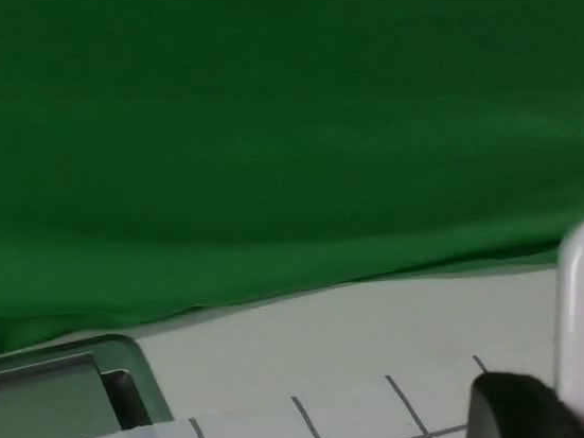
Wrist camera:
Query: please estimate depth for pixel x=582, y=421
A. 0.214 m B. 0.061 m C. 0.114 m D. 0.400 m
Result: C
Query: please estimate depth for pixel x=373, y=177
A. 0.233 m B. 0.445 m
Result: B
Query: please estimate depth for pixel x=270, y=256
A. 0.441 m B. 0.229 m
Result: A
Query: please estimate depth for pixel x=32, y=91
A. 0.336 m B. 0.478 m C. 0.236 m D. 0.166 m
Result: A
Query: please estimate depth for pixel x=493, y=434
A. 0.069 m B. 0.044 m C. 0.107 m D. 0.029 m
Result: C
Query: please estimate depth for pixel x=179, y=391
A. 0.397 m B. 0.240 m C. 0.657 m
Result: A
